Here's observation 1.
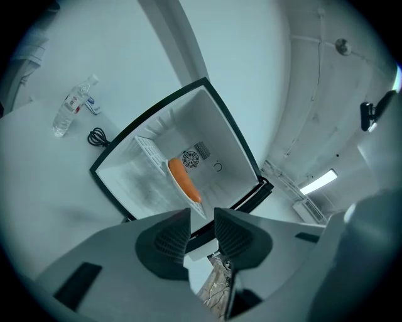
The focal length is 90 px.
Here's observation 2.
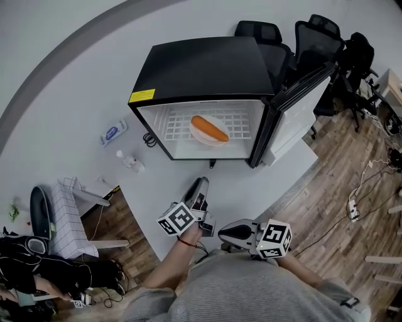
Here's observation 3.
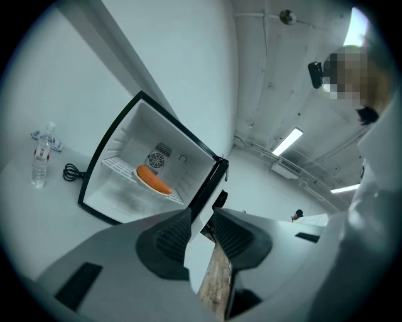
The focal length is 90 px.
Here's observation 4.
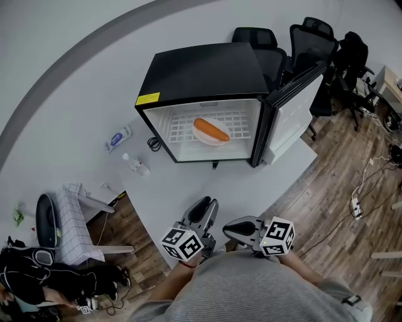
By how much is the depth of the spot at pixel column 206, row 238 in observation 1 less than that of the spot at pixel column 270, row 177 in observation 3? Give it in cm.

286.3 cm.

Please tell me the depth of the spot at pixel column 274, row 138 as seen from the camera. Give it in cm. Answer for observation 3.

Around 227.2 cm.

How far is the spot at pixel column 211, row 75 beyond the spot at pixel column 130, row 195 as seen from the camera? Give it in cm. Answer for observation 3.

Around 46.5 cm.

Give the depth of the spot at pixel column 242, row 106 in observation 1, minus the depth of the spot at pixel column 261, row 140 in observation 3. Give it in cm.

-178.8 cm.

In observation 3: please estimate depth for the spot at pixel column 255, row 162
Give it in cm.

Around 340.8 cm.

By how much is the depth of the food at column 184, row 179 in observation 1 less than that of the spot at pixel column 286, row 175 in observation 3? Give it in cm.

255.7 cm.

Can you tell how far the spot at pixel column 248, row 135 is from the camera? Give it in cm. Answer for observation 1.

Around 123.9 cm.

